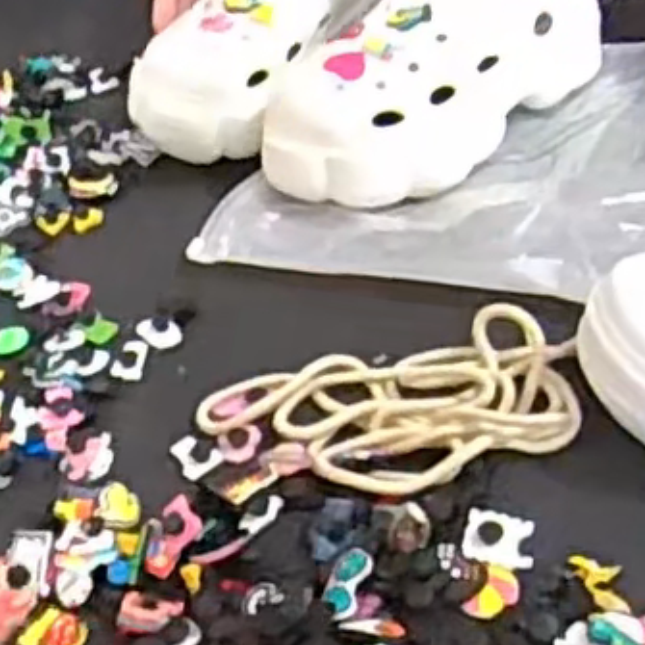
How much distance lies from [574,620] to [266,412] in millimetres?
195

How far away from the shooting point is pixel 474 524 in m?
0.527

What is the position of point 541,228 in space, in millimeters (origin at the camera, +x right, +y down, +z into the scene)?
(122, -53, 643)

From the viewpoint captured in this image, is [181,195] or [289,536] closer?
[289,536]

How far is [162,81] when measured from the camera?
0.775m

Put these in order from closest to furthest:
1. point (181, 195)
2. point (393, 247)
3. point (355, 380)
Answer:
1. point (355, 380)
2. point (393, 247)
3. point (181, 195)

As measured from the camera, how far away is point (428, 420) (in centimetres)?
57.6

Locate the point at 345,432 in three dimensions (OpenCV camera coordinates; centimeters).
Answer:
(1.2, 5.5, 58.0)

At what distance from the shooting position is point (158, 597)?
0.510 meters

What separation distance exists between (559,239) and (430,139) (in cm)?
12.2

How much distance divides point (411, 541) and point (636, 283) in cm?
15.8

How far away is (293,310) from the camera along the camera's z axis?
28.23 inches

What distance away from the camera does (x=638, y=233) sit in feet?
2.080

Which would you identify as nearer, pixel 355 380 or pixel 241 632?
pixel 241 632

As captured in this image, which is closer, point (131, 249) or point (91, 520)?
point (91, 520)

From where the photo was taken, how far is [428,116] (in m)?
0.717

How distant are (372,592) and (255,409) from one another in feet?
0.449

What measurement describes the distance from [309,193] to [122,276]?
12.8 cm

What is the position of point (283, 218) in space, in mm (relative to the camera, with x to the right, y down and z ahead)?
(-24, -64, 704)

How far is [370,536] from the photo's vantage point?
52.2 centimetres

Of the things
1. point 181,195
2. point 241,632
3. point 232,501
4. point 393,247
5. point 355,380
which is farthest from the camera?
point 181,195

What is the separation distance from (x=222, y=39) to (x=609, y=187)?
0.279 metres

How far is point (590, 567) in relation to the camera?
1.635ft
